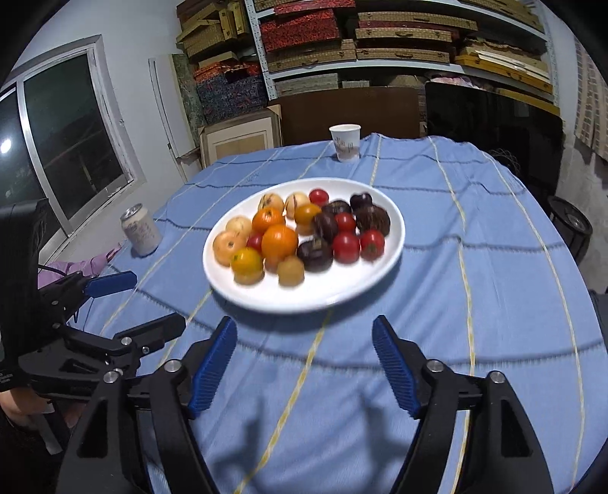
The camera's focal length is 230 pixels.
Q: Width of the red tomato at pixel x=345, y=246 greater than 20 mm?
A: yep
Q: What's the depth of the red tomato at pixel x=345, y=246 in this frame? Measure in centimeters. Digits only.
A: 25.8
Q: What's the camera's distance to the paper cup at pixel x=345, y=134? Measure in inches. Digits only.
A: 18.5
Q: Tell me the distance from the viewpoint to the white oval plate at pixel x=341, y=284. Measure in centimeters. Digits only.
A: 24.6
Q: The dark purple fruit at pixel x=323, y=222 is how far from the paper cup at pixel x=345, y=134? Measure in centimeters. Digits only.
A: 31.2
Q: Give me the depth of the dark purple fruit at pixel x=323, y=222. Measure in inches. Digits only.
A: 10.9
